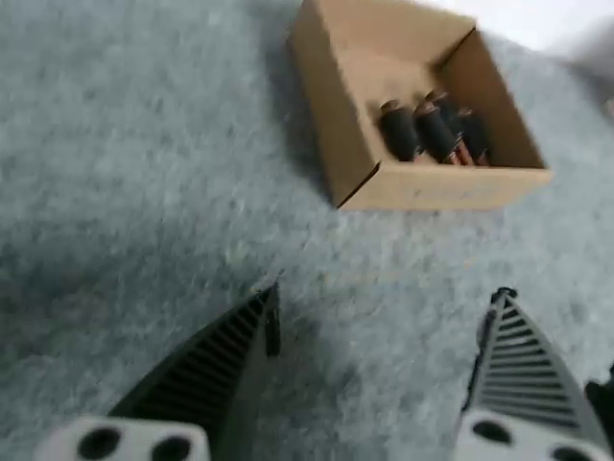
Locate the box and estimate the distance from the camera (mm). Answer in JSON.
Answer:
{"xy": [451, 187], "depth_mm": 273}

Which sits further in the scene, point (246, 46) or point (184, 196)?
point (246, 46)

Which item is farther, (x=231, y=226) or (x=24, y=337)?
(x=231, y=226)

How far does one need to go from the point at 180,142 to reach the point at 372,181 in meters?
0.112

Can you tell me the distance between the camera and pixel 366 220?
27.9 cm

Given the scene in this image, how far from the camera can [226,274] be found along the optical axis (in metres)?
0.224

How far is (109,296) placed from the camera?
0.197 metres

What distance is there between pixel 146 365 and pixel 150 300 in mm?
30

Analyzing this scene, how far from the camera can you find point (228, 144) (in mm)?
263

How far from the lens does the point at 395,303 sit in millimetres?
258

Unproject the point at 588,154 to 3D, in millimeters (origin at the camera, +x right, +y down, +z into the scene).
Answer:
(285, -76, 438)

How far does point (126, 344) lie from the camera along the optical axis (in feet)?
0.625

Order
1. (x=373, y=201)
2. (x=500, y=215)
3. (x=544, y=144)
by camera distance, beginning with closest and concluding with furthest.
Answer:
(x=373, y=201)
(x=500, y=215)
(x=544, y=144)

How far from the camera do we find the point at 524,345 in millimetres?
102

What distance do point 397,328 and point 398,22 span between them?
233 mm

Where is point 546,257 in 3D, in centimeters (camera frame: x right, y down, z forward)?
(18.5, 2.2, 33.5)

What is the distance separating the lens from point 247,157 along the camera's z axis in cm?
26.4

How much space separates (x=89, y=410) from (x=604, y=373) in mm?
322
